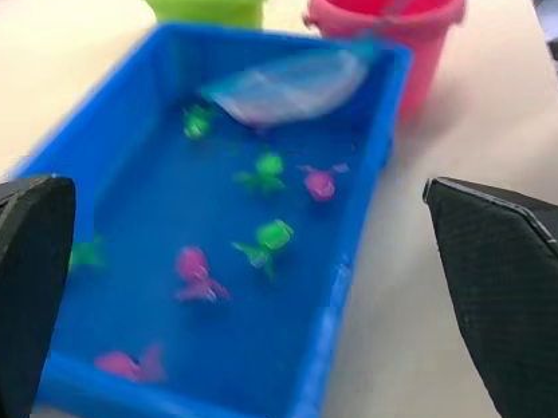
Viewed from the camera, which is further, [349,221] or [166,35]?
[166,35]

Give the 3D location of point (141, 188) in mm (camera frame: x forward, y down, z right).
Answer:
(366, -15, -98)

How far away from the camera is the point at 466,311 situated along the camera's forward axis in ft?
0.295

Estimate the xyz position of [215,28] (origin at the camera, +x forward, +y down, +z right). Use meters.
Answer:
(0.381, -0.131, -0.047)

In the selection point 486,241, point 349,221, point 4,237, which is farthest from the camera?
point 349,221

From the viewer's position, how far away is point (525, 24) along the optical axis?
533mm

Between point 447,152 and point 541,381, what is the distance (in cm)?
34.5

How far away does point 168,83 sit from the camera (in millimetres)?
407

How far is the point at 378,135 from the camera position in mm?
300

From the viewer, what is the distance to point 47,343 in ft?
0.253

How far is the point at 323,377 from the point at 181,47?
27.8cm

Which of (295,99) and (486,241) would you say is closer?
(486,241)

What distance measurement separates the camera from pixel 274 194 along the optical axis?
13.88 inches

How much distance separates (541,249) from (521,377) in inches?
0.71

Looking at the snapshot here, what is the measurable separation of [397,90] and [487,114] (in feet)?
0.472

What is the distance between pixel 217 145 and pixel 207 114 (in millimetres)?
38

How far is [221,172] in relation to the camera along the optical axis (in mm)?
376

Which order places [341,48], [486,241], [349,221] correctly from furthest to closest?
[341,48] → [349,221] → [486,241]

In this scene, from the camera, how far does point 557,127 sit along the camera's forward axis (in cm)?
42.8

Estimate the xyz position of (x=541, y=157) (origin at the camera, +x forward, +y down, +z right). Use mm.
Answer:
(404, -37, 190)

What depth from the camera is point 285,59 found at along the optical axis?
37.4 cm

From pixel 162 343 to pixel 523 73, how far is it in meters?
0.392

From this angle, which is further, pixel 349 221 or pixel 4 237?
pixel 349 221
